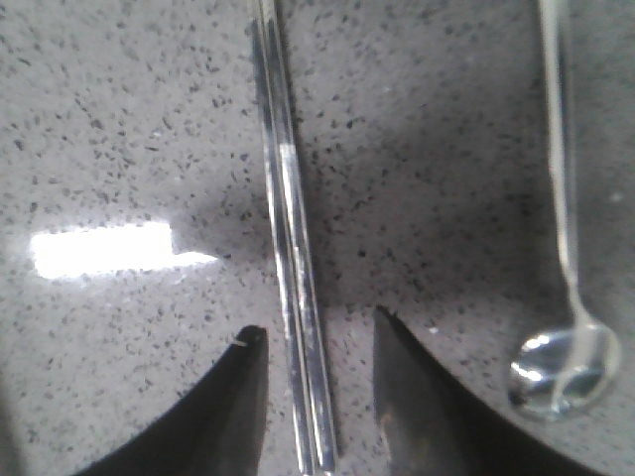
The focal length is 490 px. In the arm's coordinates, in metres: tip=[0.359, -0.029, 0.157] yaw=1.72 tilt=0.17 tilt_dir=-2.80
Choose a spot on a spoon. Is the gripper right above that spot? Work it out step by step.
Spoon: at (563, 367)
Spot straight below the gripper: (329, 296)
Error right in the picture ≈ 0.079 m
Error up in the picture ≈ -0.028 m
Picture right, in the arm's axes = (cos(yaw), sin(yaw)) = (cos(1.72), sin(1.72)) = (-0.149, 0.989)
Picture up, in the arm's axes = (-sin(yaw), cos(yaw)) = (-0.989, -0.149)
Move = error right × picture right + error up × picture up = 0.079 × (-0.149, 0.989) + (-0.028) × (-0.989, -0.149) = (0.016, 0.082) m
Goal = tip + move = (0.359, -0.029) + (0.016, 0.082) = (0.375, 0.053) m
Distance to move = √(0.016² + 0.082²) = 0.084 m
Lined up (within 0.02 m)? 0.084 ≥ 0.02, so no
